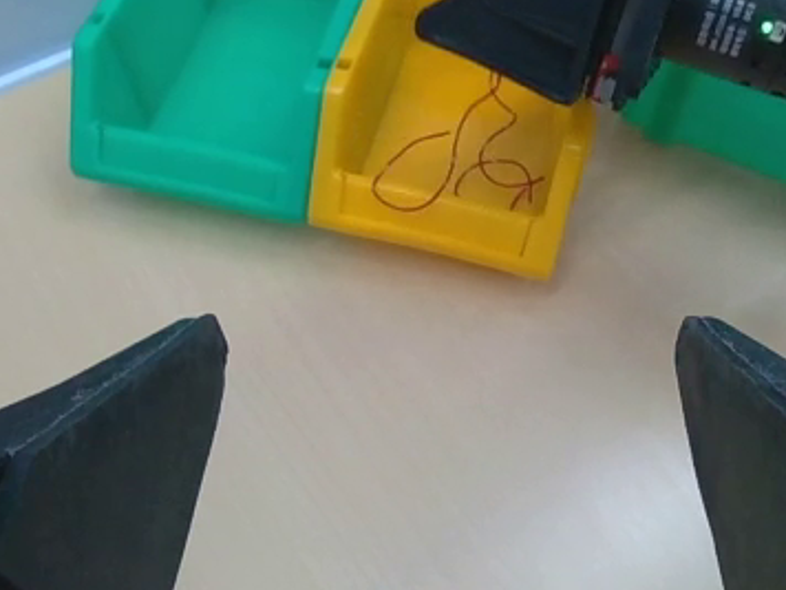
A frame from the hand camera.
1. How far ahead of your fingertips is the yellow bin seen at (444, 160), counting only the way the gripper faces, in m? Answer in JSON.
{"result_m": 0.248}
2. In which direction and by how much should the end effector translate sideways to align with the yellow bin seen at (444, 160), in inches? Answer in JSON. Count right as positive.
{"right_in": -0.6}
